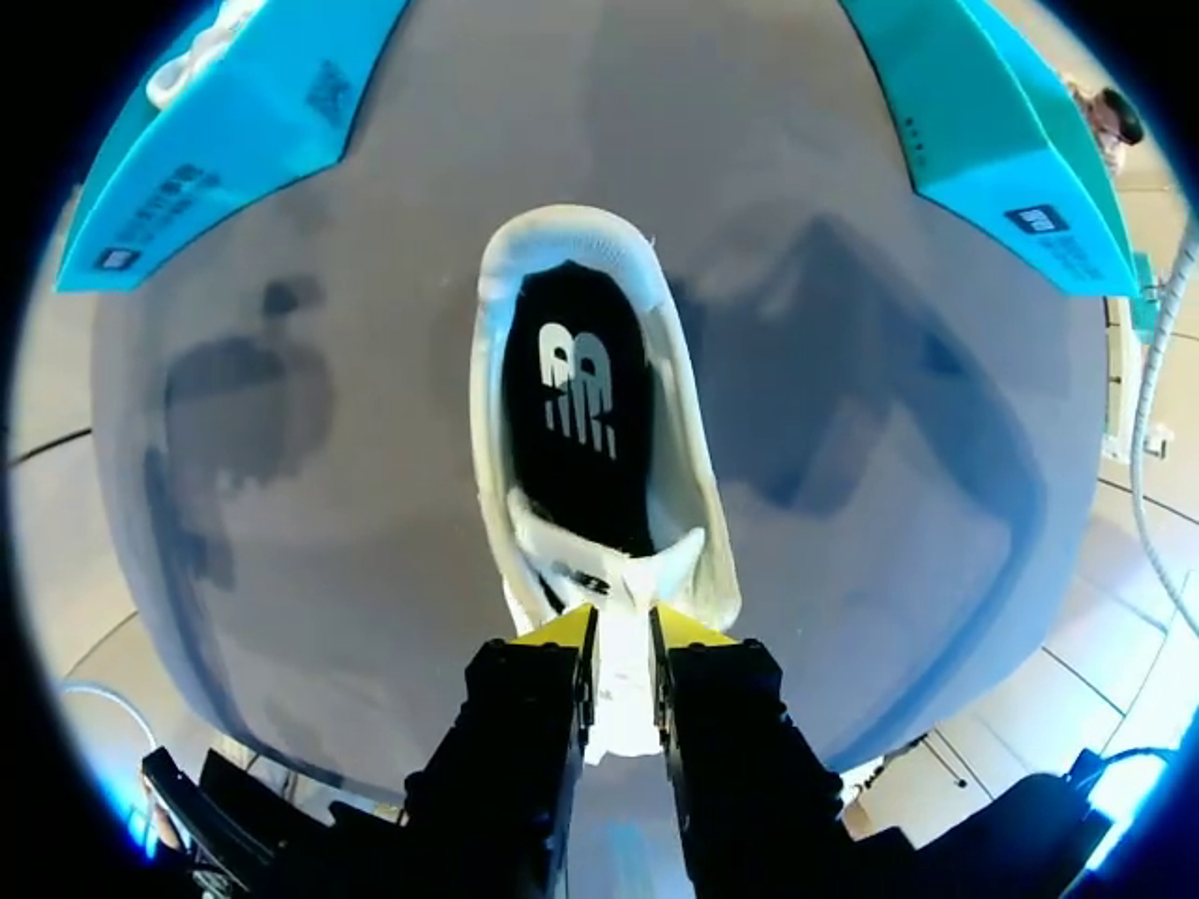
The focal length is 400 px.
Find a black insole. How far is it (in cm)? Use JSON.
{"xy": [576, 369], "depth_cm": 15.8}
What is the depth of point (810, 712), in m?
0.285
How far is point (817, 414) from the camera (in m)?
0.219
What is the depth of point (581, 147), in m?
0.169
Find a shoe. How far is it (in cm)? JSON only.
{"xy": [589, 448], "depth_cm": 16.8}
